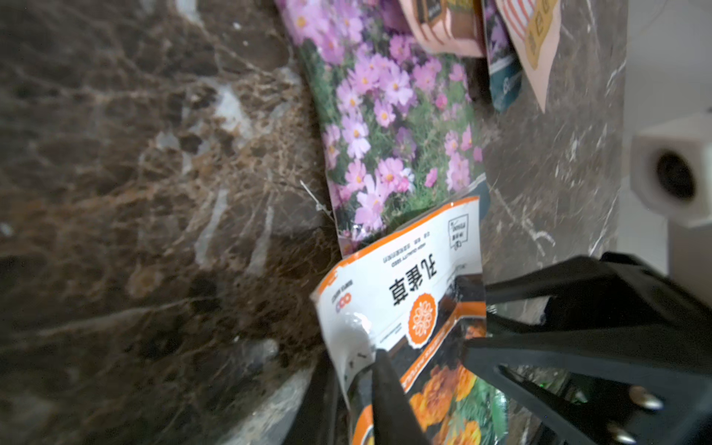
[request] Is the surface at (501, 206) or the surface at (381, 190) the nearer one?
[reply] In the depth comparison of the surface at (501, 206) and the surface at (381, 190), the closer one is the surface at (381, 190).
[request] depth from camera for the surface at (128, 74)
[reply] From where the picture was taken, the surface at (128, 74) is about 6.5 centimetres away.
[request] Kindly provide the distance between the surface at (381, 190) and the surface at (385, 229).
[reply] In the real scene, the surface at (381, 190) and the surface at (385, 229) are separated by 1.5 centimetres, point to point.
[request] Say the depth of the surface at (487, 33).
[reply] The surface at (487, 33) appears at a camera distance of 13.4 centimetres.
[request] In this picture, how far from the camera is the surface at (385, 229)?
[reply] The distance between the camera and the surface at (385, 229) comes out to 10.6 centimetres.
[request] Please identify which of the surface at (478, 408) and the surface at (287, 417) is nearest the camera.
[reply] Of the two, the surface at (478, 408) and the surface at (287, 417), the one nearest the camera is the surface at (287, 417).
